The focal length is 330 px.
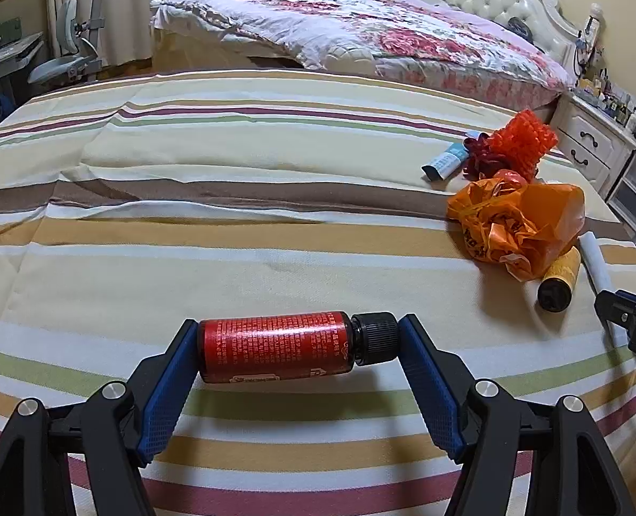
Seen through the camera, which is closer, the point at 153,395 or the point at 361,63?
the point at 153,395

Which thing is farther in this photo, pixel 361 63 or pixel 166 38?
pixel 166 38

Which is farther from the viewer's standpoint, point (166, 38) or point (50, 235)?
point (166, 38)

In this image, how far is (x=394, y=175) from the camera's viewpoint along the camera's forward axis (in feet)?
0.759

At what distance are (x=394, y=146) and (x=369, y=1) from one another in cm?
196.0

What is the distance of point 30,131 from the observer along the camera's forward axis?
9.30 inches

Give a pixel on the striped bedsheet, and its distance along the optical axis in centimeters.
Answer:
(199, 203), 18.5 centimeters

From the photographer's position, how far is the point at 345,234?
0.185 m

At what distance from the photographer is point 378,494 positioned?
0.323 feet

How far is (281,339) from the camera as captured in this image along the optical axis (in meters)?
0.106

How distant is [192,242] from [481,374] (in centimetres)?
16.2

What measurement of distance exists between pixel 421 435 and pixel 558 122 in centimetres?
196.2

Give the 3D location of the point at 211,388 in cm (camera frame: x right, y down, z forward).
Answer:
(-4.2, 5.3, 11.9)

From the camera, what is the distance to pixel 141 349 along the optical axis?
12.3 centimetres

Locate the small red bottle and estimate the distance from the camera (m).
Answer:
(276, 347), 0.104 m

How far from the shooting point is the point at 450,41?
29.60 inches

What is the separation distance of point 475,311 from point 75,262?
220 mm

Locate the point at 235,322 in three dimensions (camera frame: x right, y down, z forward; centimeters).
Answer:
(-2.8, 2.3, 11.0)

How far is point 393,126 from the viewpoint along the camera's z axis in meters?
0.289
